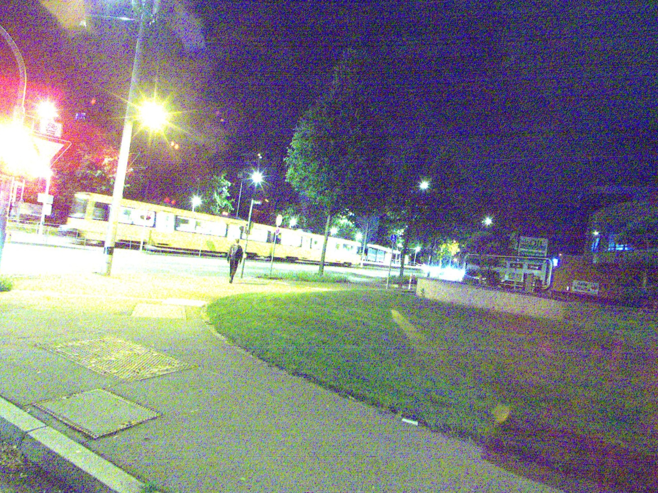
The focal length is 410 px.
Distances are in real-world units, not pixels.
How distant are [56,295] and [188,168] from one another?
50.8 metres

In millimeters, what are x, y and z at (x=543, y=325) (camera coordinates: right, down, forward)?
(3407, 1218, 6571)

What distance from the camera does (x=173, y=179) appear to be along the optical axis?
55034 millimetres

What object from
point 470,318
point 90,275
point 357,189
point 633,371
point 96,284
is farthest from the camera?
point 357,189

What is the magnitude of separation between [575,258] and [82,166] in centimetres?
6369

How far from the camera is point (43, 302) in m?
7.25

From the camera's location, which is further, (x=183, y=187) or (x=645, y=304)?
(x=183, y=187)

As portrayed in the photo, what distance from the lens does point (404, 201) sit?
114 ft

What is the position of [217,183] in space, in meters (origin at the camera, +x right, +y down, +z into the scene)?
(-15.41, -8.35, 55.43)

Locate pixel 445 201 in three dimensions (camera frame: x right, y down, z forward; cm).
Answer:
(1059, -393, 3753)

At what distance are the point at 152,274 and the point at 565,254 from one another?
58376mm

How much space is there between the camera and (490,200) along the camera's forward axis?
200ft

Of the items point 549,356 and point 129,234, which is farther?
point 129,234

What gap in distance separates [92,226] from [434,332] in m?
26.7

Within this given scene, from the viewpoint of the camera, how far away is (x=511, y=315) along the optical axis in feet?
22.8

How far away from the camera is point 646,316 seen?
1037 cm

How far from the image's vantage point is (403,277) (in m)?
35.1

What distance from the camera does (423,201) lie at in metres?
35.0

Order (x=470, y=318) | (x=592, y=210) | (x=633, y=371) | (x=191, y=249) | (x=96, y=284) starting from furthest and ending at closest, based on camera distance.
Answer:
(x=592, y=210)
(x=191, y=249)
(x=96, y=284)
(x=470, y=318)
(x=633, y=371)

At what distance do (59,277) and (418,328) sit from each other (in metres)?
10.3

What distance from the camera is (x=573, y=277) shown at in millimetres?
57397

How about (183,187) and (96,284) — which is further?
(183,187)

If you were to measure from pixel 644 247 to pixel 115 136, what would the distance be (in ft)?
163
